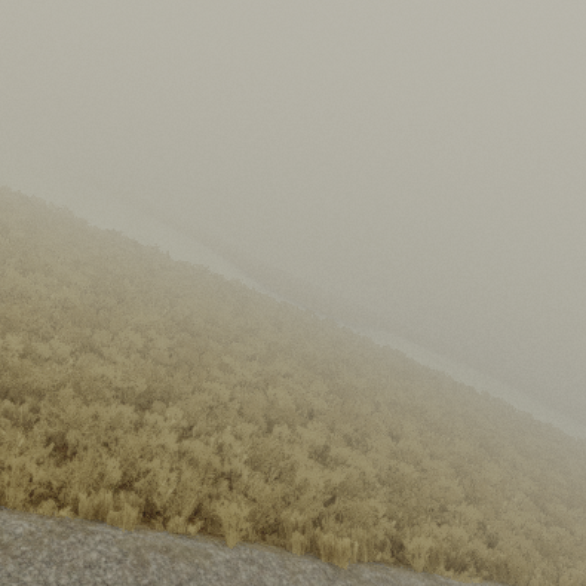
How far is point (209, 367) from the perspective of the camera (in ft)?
36.9

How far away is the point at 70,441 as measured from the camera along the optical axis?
6.29 m

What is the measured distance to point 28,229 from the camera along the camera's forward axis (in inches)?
675

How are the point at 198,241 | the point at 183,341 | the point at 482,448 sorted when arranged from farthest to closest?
1. the point at 198,241
2. the point at 482,448
3. the point at 183,341

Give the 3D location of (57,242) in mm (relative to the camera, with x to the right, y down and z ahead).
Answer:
(-8647, -1743, 17337)

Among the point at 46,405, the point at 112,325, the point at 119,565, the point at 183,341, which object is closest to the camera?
the point at 119,565

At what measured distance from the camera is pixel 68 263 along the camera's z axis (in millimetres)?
15313

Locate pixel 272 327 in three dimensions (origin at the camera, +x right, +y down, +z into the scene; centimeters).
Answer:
(-91, 157, 2013)

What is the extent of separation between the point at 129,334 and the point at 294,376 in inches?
236

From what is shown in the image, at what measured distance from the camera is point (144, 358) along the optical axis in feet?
35.0

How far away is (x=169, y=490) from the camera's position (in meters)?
5.78

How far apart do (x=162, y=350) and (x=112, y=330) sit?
124 cm

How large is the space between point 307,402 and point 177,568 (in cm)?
790

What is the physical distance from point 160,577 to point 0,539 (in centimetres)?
146

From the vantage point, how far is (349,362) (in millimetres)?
20262

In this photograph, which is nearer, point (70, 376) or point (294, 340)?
point (70, 376)

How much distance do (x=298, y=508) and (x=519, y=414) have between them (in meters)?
28.8

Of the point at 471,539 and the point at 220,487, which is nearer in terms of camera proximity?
the point at 220,487

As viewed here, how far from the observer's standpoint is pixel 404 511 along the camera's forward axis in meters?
8.58

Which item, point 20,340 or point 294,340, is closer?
point 20,340

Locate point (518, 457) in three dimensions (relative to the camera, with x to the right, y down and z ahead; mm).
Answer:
(8021, 5958, 16689)

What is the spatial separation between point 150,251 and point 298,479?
64.6 ft

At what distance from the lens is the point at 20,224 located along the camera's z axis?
17.6 m
